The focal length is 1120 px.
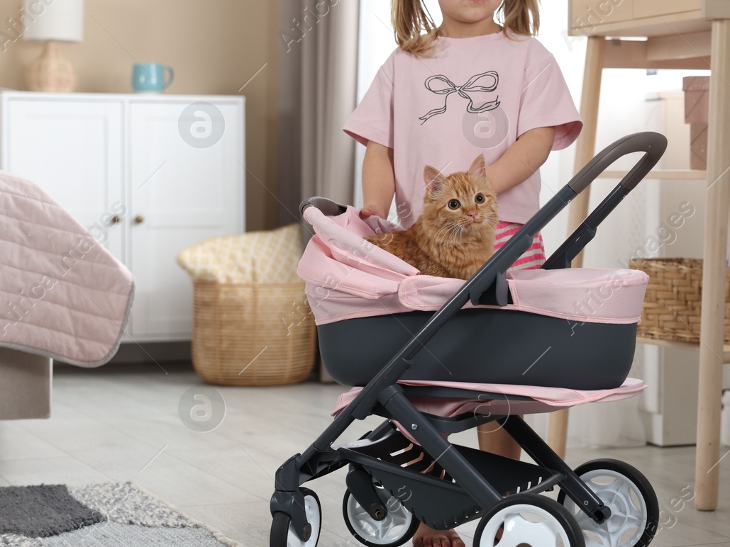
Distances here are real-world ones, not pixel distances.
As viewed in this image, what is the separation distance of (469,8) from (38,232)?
1.08 metres

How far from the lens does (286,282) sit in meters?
3.83

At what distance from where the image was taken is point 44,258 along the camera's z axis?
7.69 feet

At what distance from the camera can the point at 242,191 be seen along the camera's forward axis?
4120mm

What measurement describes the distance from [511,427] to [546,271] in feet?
0.91

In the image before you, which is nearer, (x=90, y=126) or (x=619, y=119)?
(x=619, y=119)

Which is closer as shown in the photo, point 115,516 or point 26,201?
point 115,516

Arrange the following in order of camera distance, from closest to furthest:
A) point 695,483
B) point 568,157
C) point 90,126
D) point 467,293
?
1. point 467,293
2. point 695,483
3. point 568,157
4. point 90,126

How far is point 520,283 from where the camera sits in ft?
5.07

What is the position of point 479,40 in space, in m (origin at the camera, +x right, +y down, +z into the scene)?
(0.19, -0.38, 1.83)

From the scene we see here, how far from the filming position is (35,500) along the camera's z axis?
2.10 meters

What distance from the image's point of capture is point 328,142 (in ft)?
12.8

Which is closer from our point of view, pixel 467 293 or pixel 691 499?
pixel 467 293

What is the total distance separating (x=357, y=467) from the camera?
1769mm

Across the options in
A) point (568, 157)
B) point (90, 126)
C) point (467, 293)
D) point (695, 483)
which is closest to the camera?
point (467, 293)

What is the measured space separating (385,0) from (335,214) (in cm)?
210

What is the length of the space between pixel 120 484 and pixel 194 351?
5.24 feet

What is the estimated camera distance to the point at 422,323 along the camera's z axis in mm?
1601

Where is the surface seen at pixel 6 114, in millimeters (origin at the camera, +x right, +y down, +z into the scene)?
(-1225, -545, 3795)

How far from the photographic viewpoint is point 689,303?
2420 millimetres

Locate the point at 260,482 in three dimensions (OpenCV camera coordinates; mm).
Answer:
(-220, 438, 2335)

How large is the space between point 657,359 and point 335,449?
135 cm

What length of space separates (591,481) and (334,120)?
89.1 inches
